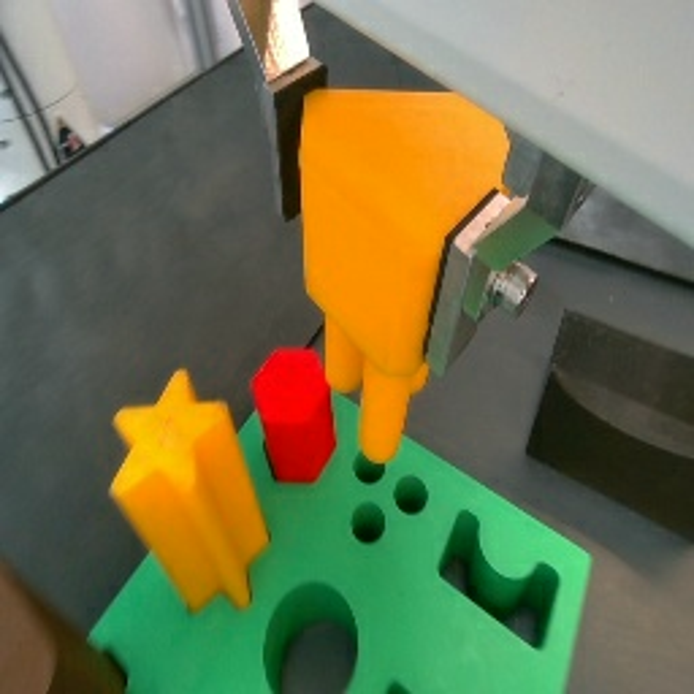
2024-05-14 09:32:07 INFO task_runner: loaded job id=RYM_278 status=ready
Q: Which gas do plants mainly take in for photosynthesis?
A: Carbon dioxide
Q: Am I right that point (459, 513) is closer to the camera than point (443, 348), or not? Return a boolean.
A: False
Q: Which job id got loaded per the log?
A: RYM_278
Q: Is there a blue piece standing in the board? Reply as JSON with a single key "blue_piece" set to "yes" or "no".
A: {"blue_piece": "no"}
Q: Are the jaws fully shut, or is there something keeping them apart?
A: They're held apart, clamped on an orange part.
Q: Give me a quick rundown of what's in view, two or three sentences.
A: A gripper is holding an orange block with rounded prongs on its underside, above a green board with shaped holes. A yellow-orange star-shaped piece and a red hexagonal piece are standing in the board. The board sits on a dark surface, with a dark block with a curved recess off to the right.
